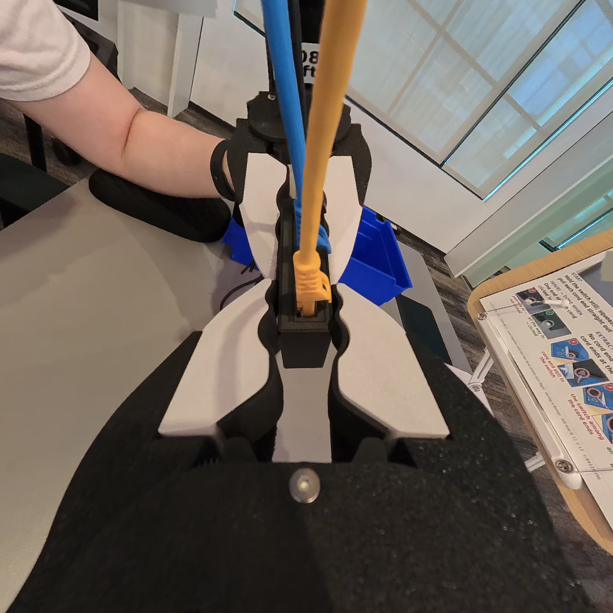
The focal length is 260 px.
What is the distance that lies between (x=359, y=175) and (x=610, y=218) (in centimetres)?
474.2

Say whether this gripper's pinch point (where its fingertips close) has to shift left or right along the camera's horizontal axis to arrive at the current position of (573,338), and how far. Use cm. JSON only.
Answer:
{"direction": "right", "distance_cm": 32.1}

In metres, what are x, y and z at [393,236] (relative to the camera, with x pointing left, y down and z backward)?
(-0.174, -0.140, -0.514)

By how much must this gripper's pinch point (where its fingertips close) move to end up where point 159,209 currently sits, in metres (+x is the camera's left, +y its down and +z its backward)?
(0.206, -0.126, -0.219)

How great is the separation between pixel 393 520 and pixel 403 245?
836 millimetres

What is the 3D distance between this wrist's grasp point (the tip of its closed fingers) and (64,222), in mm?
339

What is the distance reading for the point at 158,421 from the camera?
0.063 m

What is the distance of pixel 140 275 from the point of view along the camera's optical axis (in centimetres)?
30.8

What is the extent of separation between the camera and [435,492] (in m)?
0.048

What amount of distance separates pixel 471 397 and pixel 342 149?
0.172 metres

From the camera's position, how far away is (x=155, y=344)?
27.0cm

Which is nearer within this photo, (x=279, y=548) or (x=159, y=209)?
(x=279, y=548)

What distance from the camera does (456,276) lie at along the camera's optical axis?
318.8cm

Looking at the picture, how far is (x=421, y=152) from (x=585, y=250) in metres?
2.851

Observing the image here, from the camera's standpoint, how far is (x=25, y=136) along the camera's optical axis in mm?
1272

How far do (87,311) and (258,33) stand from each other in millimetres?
2790

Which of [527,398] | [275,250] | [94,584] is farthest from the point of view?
[527,398]

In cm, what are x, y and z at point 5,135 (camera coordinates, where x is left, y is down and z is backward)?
(142.2, -81.0, -121.7)

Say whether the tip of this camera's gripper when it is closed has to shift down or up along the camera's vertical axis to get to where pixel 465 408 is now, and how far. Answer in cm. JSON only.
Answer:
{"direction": "down", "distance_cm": 3.7}

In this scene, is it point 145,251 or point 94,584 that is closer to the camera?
point 94,584

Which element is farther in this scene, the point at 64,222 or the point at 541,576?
the point at 64,222

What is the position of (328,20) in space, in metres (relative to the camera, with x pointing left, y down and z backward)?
(-0.003, -0.045, -0.041)

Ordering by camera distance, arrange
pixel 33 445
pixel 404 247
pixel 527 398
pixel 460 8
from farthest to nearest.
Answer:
pixel 460 8, pixel 404 247, pixel 527 398, pixel 33 445

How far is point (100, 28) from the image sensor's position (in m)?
1.880

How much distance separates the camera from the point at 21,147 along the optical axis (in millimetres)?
1220

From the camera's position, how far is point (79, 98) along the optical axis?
283 millimetres

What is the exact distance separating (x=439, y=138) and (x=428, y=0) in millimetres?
971
